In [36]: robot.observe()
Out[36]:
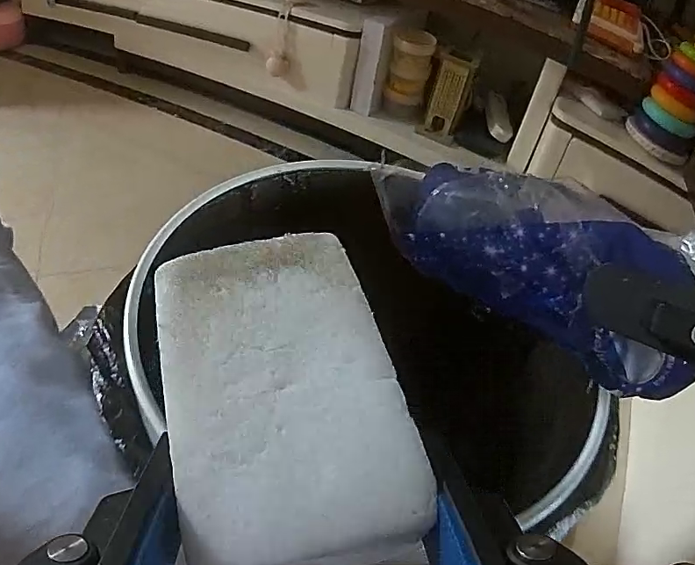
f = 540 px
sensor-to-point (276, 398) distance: 11.6 centimetres.
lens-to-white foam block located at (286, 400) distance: 11.6 centimetres.
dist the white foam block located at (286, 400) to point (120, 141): 120.1 centimetres.
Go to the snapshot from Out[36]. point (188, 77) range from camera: 128.5 centimetres.
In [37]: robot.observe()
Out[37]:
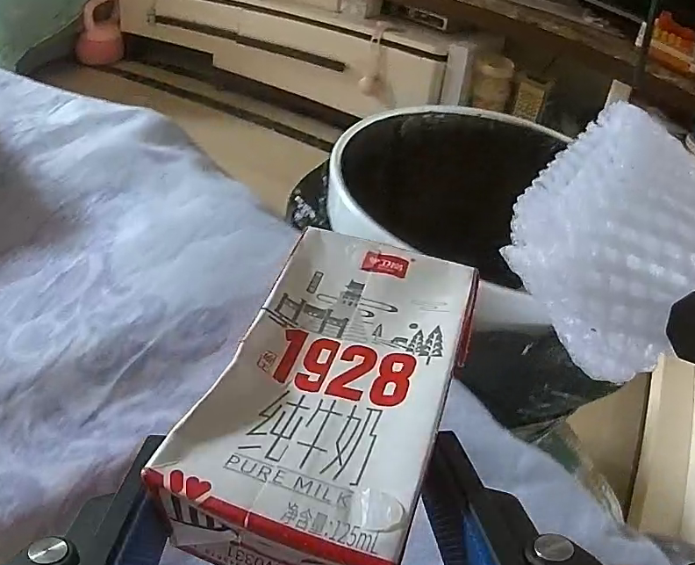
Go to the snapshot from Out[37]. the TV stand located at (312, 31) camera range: 125.8 centimetres.
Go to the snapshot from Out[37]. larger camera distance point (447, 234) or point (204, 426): Point (447, 234).
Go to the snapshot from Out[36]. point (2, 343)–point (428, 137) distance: 103.9 centimetres.
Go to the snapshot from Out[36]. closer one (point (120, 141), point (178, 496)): Point (178, 496).
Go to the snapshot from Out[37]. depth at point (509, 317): 23.2 centimetres.
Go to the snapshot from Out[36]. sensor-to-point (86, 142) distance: 113.6 centimetres.
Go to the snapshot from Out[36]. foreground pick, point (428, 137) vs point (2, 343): Point (2, 343).
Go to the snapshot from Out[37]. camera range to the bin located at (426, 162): 38.1 centimetres.
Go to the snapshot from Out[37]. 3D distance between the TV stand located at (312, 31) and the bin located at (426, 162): 103.6 centimetres.
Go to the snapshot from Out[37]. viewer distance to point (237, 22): 136.7 centimetres.
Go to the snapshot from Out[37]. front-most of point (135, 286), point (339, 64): Point (135, 286).
